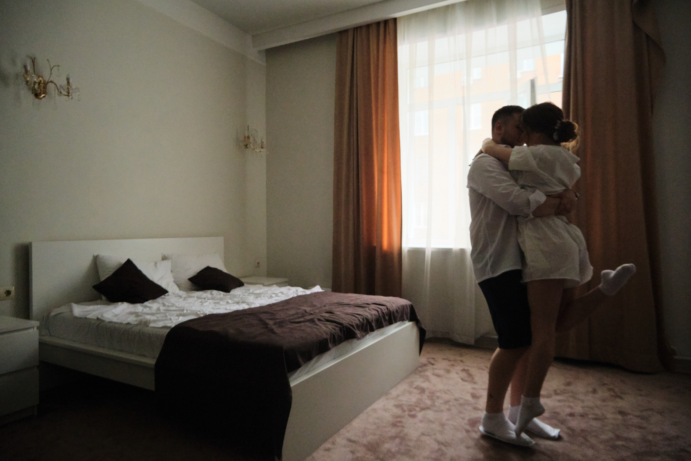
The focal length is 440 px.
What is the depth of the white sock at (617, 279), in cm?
208.0
